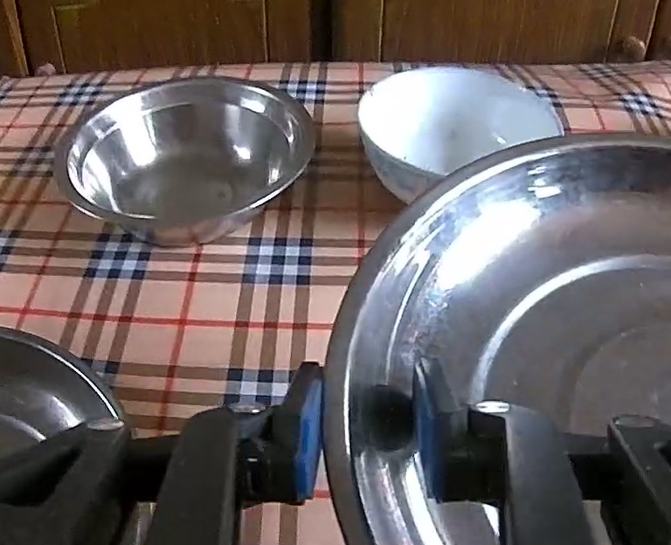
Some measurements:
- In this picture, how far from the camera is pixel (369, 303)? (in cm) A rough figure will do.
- around 16 cm
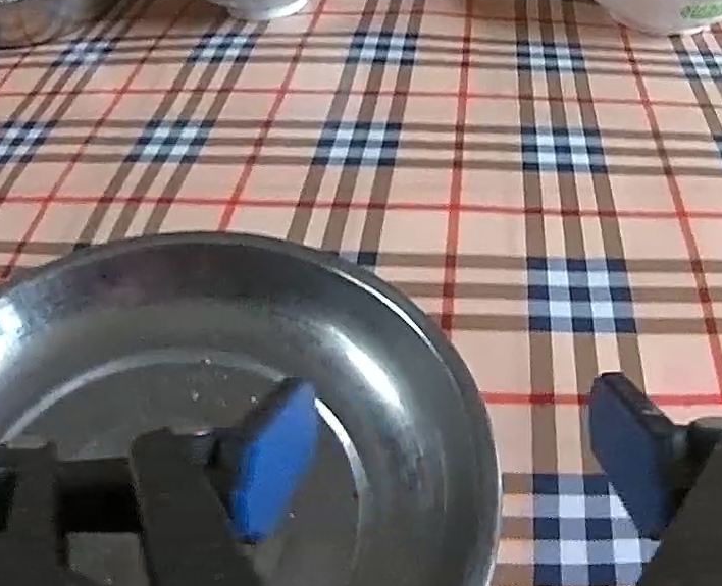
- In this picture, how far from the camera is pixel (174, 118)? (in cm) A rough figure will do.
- around 40 cm
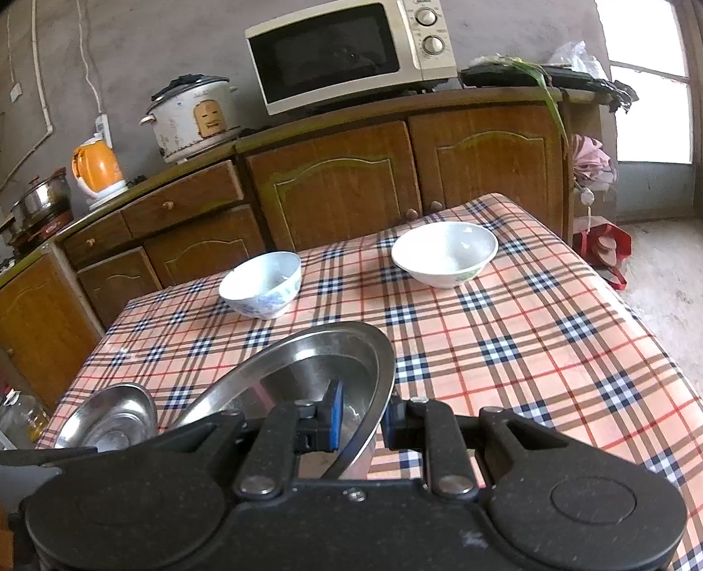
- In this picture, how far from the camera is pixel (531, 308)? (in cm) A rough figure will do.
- around 37 cm
